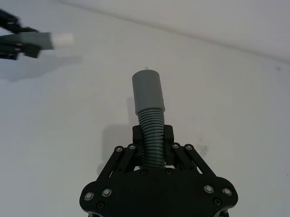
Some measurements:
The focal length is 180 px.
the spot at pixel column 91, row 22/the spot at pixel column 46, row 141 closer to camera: the spot at pixel column 46, row 141
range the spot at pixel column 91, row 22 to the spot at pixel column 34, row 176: 0.361 m
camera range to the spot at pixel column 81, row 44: 0.368 m
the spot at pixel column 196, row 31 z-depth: 0.418 m
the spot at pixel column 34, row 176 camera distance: 0.205 m
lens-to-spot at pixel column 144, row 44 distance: 0.386 m
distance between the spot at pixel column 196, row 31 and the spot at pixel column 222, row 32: 0.056 m
